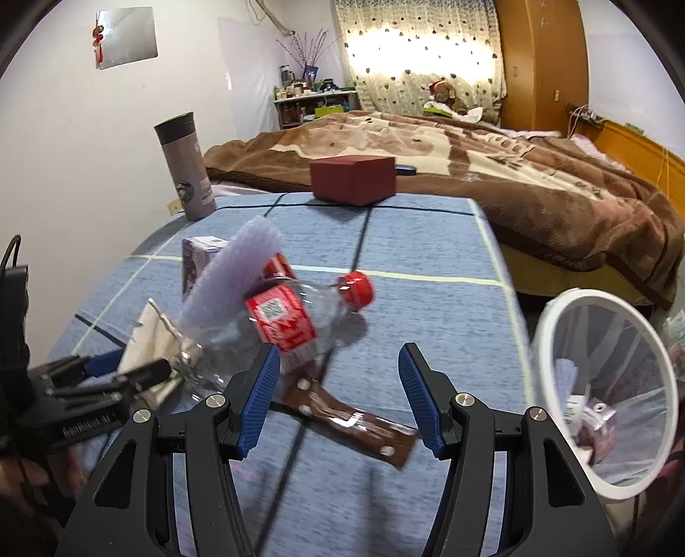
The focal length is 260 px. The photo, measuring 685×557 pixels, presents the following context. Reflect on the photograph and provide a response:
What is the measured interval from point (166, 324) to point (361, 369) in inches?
6.56

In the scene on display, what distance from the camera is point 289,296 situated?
0.170 meters

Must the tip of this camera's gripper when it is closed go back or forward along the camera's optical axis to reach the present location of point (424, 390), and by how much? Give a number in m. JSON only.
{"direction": "back", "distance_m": 0.047}

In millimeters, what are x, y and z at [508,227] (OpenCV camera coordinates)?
(387, -127, 492)

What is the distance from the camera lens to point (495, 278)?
0.237 metres

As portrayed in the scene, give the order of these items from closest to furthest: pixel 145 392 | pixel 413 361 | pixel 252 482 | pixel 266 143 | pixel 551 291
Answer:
pixel 413 361 → pixel 252 482 → pixel 145 392 → pixel 551 291 → pixel 266 143

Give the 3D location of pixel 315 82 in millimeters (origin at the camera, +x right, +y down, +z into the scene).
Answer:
(-200, -1954, 2012)

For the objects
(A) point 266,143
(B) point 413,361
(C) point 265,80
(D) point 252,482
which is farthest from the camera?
(C) point 265,80

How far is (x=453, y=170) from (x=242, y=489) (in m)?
0.803

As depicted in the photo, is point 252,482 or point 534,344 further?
point 534,344

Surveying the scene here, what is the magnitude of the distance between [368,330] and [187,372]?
15.3 centimetres

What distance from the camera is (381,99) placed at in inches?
80.37

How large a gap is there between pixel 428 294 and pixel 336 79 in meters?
2.666

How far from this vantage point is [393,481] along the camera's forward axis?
0.123 metres

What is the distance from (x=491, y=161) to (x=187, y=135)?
0.837 m

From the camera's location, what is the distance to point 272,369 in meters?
0.105

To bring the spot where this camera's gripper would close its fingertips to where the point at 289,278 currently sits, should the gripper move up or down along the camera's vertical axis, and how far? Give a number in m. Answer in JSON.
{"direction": "up", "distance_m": 0.041}

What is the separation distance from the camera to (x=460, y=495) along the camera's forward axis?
40 mm

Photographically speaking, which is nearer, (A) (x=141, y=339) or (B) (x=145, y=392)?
(B) (x=145, y=392)

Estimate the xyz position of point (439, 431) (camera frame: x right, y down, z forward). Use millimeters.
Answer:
(31, 45, 67)

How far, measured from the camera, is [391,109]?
2.104 meters

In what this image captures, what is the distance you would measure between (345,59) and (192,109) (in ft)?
5.246

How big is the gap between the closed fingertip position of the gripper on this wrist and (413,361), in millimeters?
43

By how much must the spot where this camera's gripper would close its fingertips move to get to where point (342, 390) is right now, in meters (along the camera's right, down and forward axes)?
(0.003, 0.038, 0.046)

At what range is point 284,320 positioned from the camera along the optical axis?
160 millimetres

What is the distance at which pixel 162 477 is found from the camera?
4.9 cm

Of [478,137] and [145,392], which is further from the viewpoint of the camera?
[478,137]
